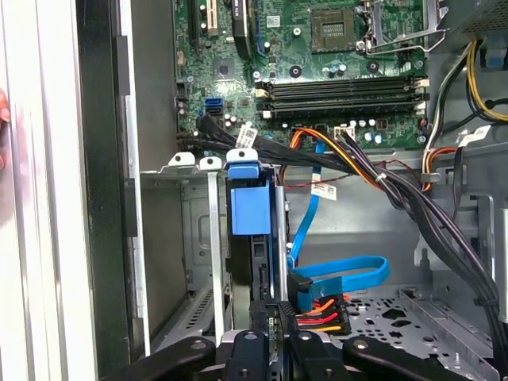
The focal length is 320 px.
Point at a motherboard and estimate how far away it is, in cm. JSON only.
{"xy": [279, 67], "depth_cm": 31.4}
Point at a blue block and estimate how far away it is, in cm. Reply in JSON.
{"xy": [251, 218], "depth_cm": 17.7}
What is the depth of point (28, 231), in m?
0.356
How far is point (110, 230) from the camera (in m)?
0.165
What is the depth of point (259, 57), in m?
0.315
